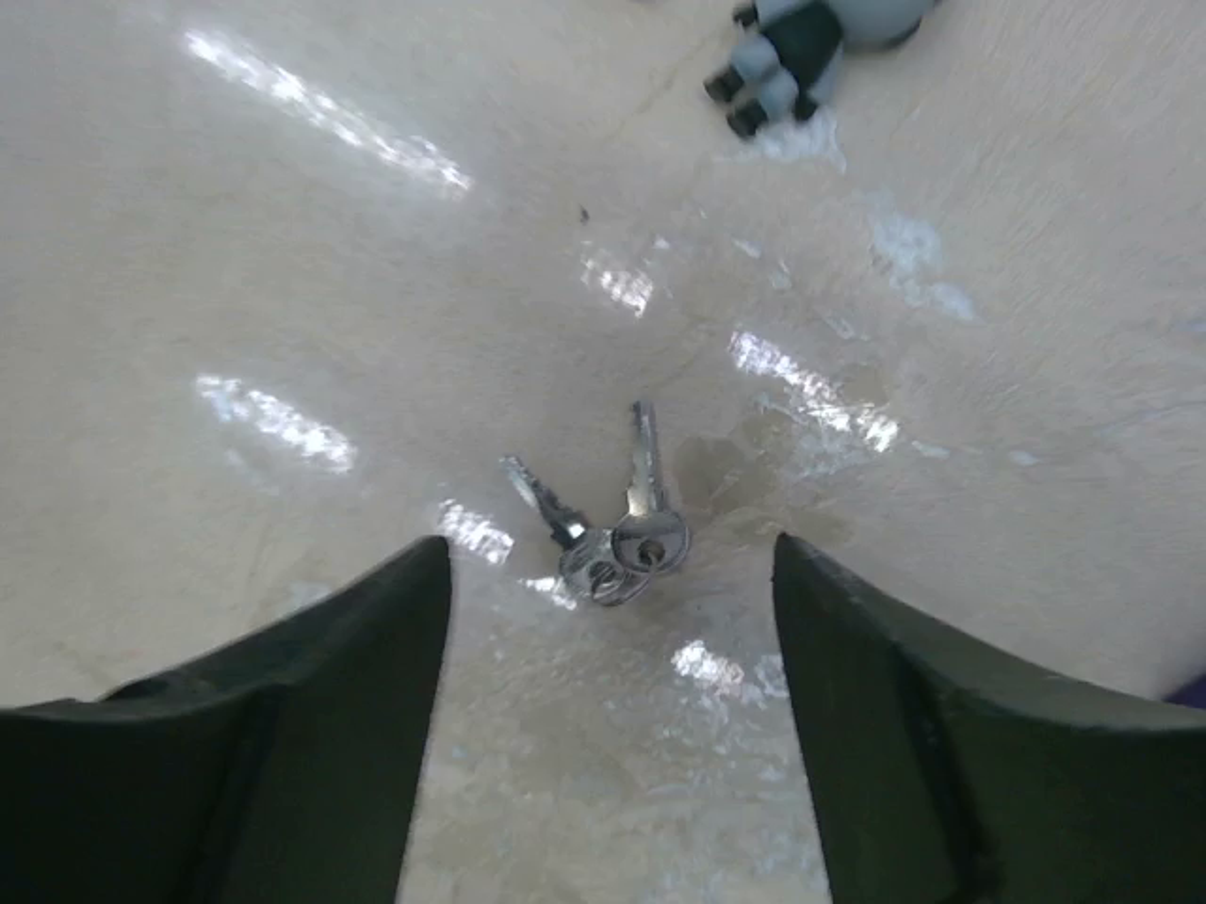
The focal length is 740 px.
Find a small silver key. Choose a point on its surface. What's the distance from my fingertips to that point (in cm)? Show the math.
Where the fingertips would meet: at (610, 552), depth: about 14.9 cm
Small silver key: at (651, 537), depth: about 19.2 cm
Forward = object depth - fingertip depth = 19.2 - 14.9 = 4.3 cm
Right of the fingertips: about 1.0 cm
Down from the fingertips: about 0.1 cm
Distance = sqrt(forward^2 + right^2 + down^2) = sqrt(4.3^2 + 1.0^2 + 0.1^2) = 4.4 cm
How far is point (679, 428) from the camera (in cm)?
18.8
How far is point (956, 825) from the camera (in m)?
0.067
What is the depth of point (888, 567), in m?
0.190
